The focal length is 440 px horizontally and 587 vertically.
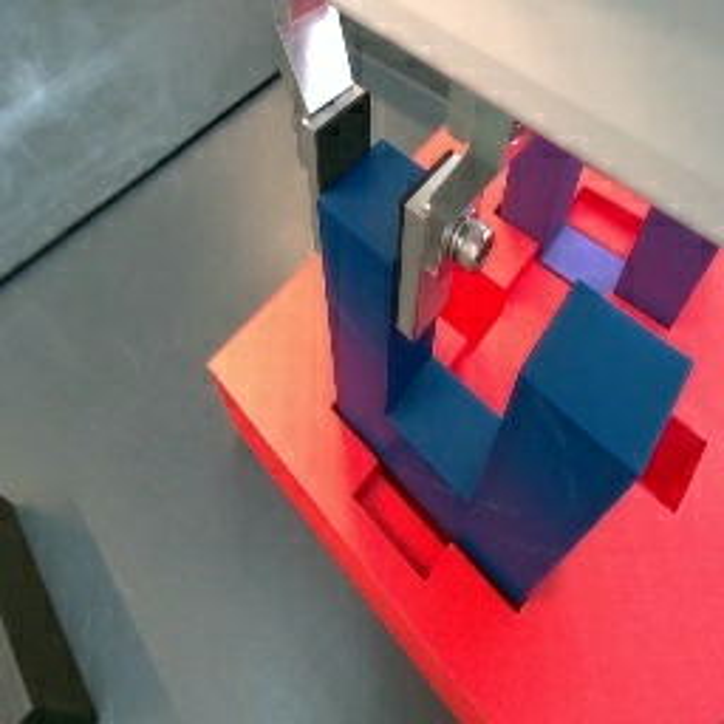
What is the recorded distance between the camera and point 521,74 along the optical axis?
70 mm

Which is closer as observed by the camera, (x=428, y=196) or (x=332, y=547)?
(x=428, y=196)

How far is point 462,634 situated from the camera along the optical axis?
0.165 m

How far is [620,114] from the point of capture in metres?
0.062

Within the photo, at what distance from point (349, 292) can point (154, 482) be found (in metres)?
0.179

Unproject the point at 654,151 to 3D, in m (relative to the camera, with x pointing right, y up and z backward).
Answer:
(0.042, 0.022, -0.061)

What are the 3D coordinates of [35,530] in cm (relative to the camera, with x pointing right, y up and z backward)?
(-18.6, -7.4, -25.5)

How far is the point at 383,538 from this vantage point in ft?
0.602

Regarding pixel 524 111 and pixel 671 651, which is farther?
pixel 671 651

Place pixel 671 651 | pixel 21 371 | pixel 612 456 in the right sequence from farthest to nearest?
pixel 21 371, pixel 671 651, pixel 612 456

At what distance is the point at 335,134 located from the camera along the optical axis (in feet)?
0.428

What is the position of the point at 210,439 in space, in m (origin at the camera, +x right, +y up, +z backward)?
(-0.089, -0.036, -0.272)

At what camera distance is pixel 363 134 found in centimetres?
13.9

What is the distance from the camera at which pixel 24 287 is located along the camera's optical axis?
0.343 m

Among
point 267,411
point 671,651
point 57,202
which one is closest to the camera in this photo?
point 671,651

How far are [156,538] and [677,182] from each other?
26.1cm

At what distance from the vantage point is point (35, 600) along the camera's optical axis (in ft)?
0.725

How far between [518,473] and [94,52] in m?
0.425

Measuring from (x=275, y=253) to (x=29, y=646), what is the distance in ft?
0.752

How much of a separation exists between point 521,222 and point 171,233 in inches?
10.50

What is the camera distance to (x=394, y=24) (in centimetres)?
8.2

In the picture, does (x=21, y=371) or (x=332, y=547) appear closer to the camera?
(x=332, y=547)

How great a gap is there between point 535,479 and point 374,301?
0.202 feet
